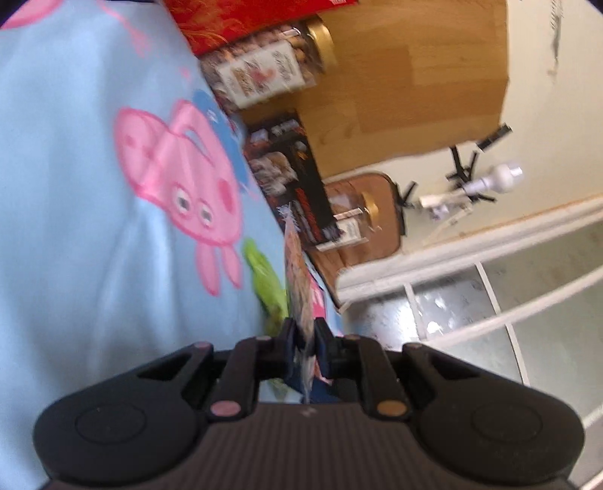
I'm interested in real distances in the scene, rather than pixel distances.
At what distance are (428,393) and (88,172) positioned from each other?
150 millimetres

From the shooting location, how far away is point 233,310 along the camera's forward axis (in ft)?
0.644

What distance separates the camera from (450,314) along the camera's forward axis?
2.611 ft

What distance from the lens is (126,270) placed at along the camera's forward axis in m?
0.104

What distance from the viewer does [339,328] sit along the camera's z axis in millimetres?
704

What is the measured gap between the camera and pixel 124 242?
0.106 metres

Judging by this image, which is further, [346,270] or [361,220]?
[346,270]

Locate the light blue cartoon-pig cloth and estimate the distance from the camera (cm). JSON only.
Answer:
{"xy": [75, 211], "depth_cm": 8.0}

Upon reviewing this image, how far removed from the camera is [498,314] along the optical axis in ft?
2.403

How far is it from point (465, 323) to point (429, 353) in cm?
83.1

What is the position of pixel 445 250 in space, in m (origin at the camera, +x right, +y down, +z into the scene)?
(0.462, -0.027, 0.864)

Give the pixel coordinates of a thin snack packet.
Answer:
(298,271)

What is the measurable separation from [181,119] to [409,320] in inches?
32.88

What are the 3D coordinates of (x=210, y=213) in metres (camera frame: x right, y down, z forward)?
(-0.075, -0.034, 0.202)

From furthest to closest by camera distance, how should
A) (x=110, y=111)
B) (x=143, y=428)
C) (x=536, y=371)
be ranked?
1. (x=536, y=371)
2. (x=110, y=111)
3. (x=143, y=428)

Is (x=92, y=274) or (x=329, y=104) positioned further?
(x=329, y=104)

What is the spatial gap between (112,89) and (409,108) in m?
0.510

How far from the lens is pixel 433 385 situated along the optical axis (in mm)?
66

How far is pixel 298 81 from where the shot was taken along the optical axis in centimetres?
28.7
